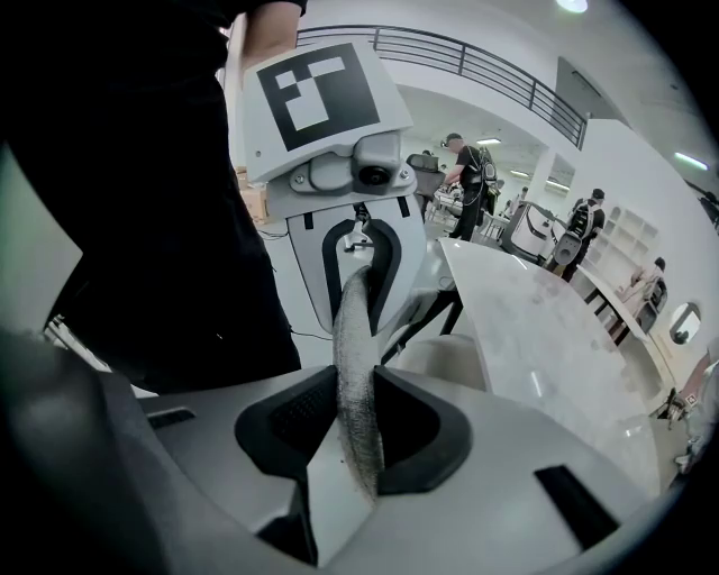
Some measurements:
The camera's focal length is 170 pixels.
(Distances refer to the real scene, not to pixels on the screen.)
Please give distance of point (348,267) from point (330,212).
My estimate is 59.1 in.
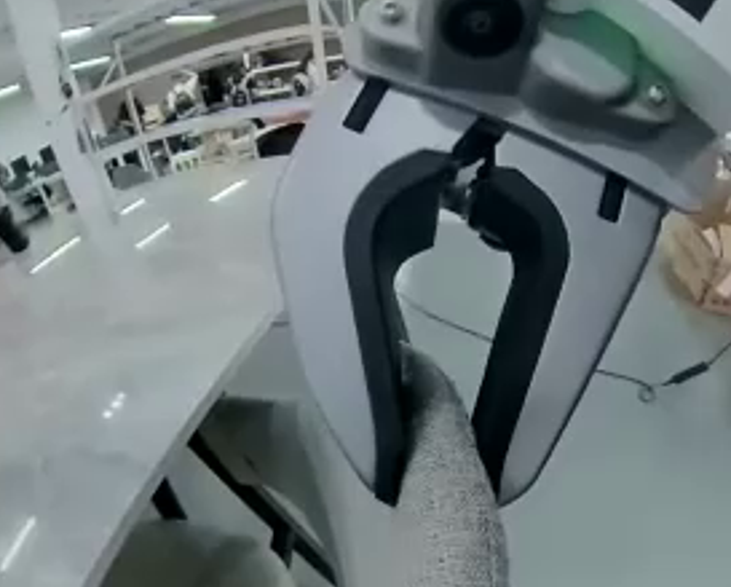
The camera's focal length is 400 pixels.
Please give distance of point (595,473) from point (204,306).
My estimate is 41.2 in.
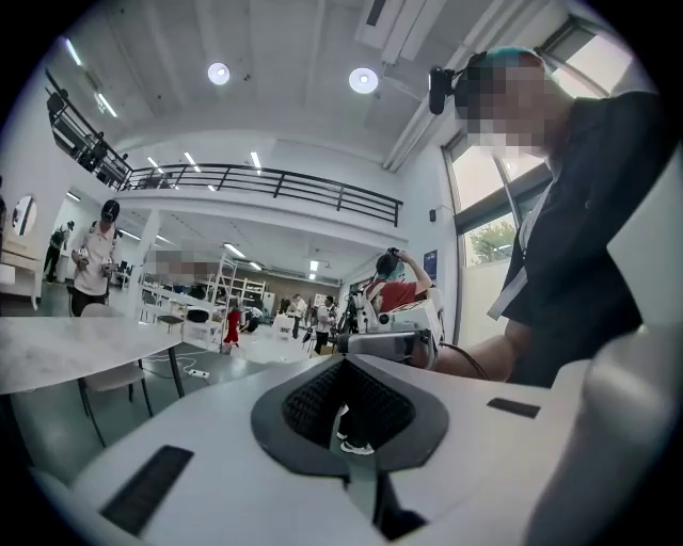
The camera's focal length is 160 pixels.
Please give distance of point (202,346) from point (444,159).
My estimate is 224.3 in.
